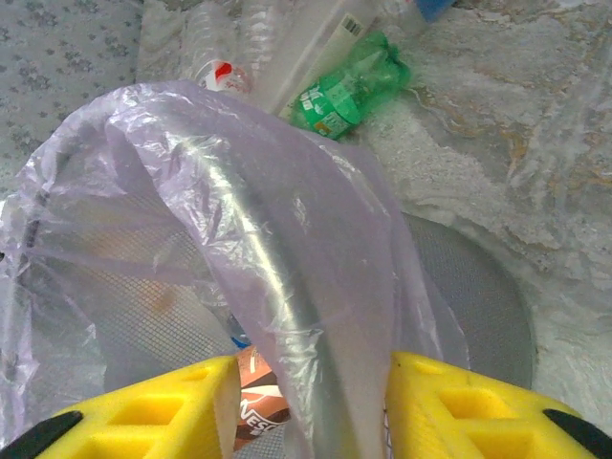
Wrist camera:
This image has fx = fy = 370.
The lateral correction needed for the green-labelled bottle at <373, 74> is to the right.
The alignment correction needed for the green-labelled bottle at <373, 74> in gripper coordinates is 6 centimetres right and 6 centimetres up.
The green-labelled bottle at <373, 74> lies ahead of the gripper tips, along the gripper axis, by 30 centimetres.
